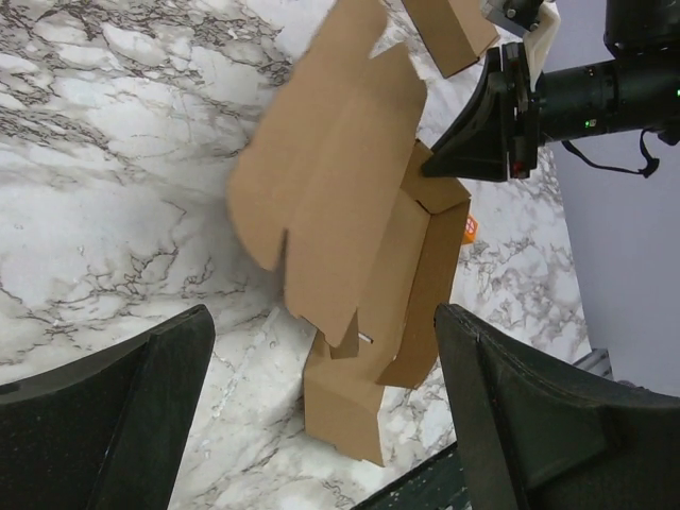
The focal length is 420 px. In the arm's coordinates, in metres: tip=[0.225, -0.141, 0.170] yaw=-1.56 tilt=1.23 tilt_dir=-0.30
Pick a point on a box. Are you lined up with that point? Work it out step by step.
Box: pixel (376, 227)
Spot straight below the gripper: (166, 333)
Gap right in the picture: about 0.131 m
Gap up in the picture: about 0.084 m
Picture right, in the arm's axes = (cos(yaw), sin(yaw)) = (cos(-1.56), sin(-1.56)) = (0.011, -1.000)
Picture up, in the arm's axes = (-sin(yaw), cos(yaw)) = (1.000, 0.011)
Move = gap right * picture right + gap up * picture up = 0.131 * (0.011, -1.000) + 0.084 * (1.000, 0.011) = (0.085, -0.130) m
Target = tip + move = (0.225, -0.141) + (0.085, -0.130) = (0.310, -0.271) m
Distance to move = sqrt(0.085^2 + (-0.130)^2) = 0.155 m
Lined up (within 0.02 m)? 0.155 >= 0.02, so no
